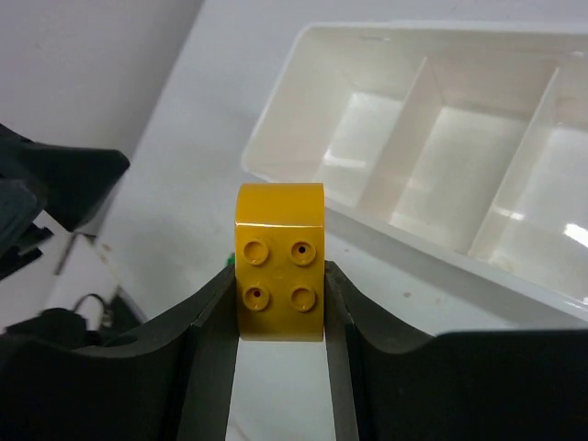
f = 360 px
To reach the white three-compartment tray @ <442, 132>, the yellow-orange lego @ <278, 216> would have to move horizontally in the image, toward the right.
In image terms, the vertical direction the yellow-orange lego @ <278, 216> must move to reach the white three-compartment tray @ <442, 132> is up.
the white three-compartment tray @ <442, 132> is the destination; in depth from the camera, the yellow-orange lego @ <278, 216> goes farther
